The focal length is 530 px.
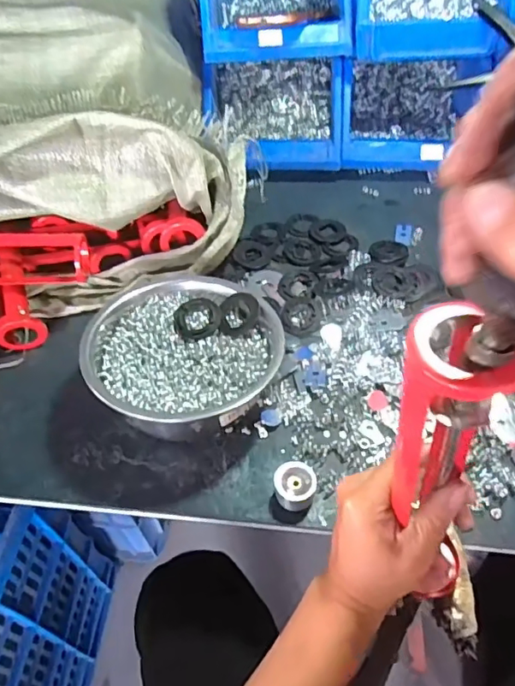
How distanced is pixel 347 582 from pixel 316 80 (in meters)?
0.697

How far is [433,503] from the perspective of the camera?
31.3 cm

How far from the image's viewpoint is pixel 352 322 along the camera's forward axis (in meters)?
0.590

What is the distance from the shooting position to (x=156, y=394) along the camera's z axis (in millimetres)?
497

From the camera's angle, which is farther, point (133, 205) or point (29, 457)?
point (133, 205)

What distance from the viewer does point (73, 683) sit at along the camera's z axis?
0.838m

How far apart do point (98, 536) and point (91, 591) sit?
8.8 centimetres

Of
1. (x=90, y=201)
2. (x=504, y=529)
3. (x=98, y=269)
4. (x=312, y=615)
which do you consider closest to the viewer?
(x=312, y=615)

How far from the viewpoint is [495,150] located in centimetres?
16.8

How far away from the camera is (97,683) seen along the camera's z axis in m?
0.881

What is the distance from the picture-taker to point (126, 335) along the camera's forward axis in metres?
0.533

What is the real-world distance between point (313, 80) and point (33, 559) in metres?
0.782

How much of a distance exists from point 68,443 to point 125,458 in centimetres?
6.3

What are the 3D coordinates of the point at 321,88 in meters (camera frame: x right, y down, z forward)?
(0.094, -0.374, 0.777)

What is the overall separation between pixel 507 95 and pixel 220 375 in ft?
1.240

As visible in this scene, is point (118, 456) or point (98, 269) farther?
point (98, 269)

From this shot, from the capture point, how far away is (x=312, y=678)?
31.6 centimetres

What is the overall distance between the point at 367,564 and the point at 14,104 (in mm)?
605

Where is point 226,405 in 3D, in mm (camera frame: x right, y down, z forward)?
(-28, 56, 477)

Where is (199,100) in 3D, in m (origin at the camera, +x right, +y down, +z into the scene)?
(-0.083, -0.349, 0.760)

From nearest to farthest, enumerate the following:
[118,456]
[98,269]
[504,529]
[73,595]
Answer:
1. [504,529]
2. [118,456]
3. [98,269]
4. [73,595]

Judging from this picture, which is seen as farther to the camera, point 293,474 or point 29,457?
point 29,457

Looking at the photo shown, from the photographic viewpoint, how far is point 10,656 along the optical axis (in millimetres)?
661
